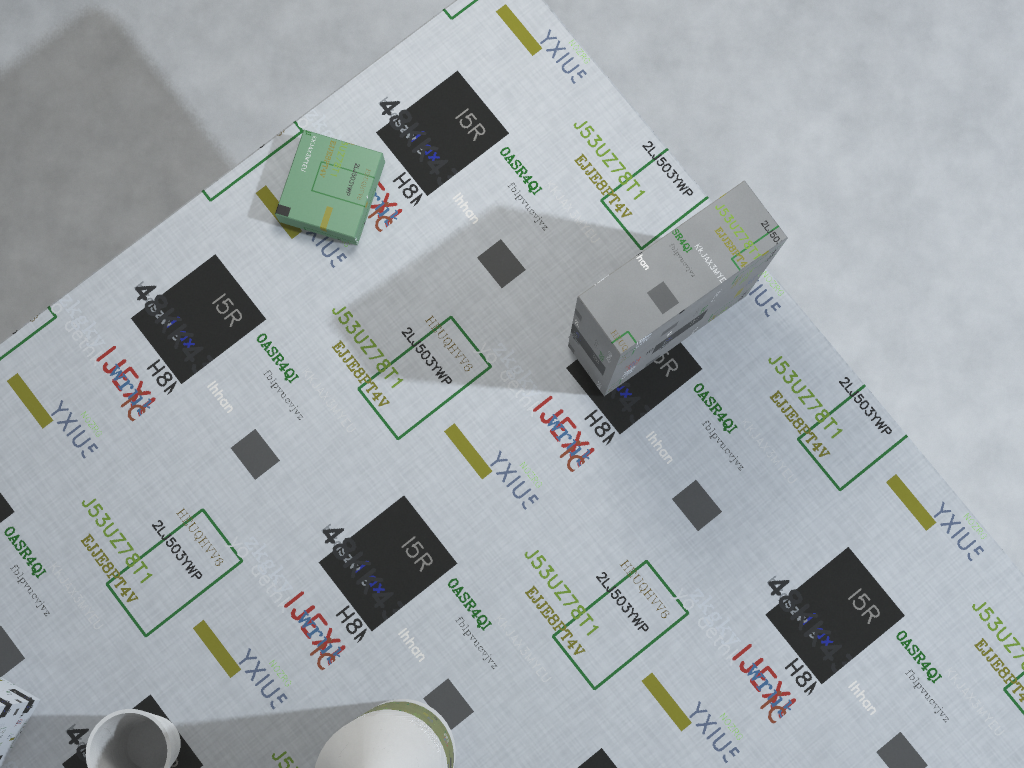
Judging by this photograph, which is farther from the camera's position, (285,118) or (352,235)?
(285,118)

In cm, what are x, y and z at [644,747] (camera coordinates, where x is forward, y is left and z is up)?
(129.4, -10.9, -29.9)

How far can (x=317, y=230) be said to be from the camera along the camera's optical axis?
52.95 inches

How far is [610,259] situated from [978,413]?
31.72 inches

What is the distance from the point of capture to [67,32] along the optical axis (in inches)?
80.58

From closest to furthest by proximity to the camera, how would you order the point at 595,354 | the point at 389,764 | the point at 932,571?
the point at 389,764
the point at 595,354
the point at 932,571

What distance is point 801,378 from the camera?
1.339 metres

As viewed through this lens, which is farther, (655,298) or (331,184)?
(331,184)

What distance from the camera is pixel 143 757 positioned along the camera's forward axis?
1289mm

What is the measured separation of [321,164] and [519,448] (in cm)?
29.4

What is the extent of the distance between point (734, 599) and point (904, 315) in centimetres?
79.1

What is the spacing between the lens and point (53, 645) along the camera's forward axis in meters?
1.307

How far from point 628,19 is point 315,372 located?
2.966 ft

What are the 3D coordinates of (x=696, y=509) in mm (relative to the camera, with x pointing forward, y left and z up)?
(1323, -155, -105)

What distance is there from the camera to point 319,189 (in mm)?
1335

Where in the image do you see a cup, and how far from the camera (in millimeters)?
(133, 741), 1291 millimeters

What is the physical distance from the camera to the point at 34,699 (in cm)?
128.8

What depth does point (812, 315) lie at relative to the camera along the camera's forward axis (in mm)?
1990
